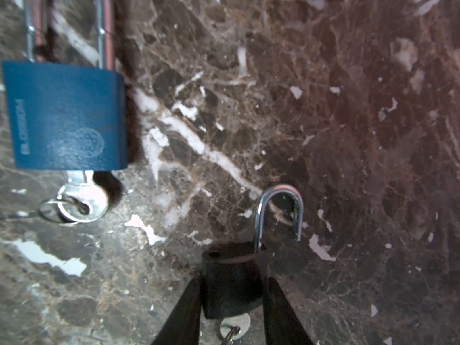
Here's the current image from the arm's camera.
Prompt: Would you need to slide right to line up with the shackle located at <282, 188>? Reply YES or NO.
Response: YES.

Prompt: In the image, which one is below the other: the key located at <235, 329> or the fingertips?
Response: The key located at <235, 329> appears below the fingertips in the image.

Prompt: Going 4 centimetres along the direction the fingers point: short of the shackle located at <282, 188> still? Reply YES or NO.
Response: NO.

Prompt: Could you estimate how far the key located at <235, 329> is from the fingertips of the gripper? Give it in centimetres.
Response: The fingertips are 3.2 centimetres from the key located at <235, 329>.

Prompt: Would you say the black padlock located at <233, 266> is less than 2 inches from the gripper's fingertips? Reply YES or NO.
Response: YES.

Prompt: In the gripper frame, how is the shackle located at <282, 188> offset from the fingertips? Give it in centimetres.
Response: The hand-frame displacement from the fingertips to the shackle located at <282, 188> is 2.7 centimetres right, 4.0 centimetres up and 2.2 centimetres forward.

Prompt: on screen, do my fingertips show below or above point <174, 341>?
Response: In the picture, the fingertips are above point <174, 341>.

